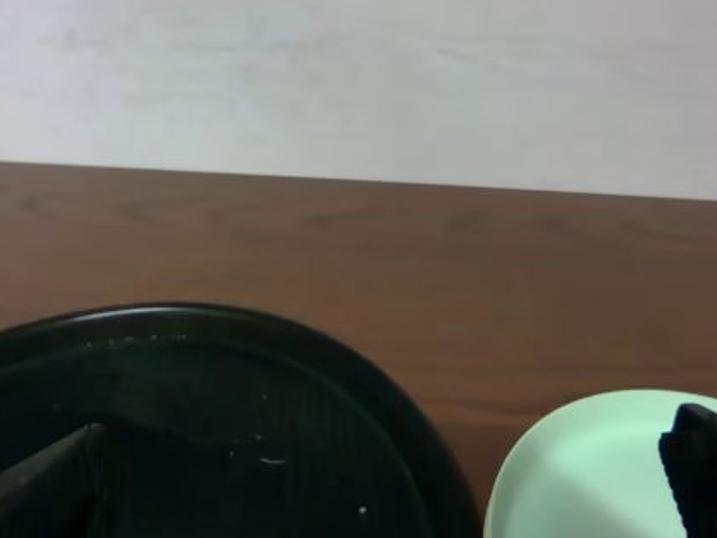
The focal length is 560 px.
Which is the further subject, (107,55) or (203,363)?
(107,55)

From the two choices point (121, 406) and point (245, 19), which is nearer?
point (121, 406)

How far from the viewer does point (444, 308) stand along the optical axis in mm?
416

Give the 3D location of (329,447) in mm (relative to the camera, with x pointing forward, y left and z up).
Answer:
(303, 15, -96)

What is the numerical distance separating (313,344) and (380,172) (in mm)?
302

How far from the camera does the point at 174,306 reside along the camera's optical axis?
37.8cm

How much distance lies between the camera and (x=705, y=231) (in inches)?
20.53

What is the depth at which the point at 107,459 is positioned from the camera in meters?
0.099

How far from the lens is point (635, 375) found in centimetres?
35.2

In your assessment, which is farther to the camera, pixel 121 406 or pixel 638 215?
pixel 638 215

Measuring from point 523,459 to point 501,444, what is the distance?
4.5 centimetres

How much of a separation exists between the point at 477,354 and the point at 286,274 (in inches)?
6.74

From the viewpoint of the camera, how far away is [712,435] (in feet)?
0.258

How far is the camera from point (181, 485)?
284 millimetres

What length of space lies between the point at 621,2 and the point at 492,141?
0.563 feet

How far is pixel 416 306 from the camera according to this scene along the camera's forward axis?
0.418 meters

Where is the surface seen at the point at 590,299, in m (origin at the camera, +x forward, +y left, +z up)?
(0.424, -0.179, -0.024)

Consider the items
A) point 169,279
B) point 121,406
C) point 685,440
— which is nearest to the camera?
point 685,440

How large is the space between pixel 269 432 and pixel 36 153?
20.90 inches

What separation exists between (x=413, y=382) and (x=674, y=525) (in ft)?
0.875

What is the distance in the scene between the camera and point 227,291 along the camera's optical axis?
1.432 ft

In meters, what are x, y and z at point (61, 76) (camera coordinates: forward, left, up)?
(0.609, 0.323, 0.209)

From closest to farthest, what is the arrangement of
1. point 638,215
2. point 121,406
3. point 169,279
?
1. point 121,406
2. point 169,279
3. point 638,215
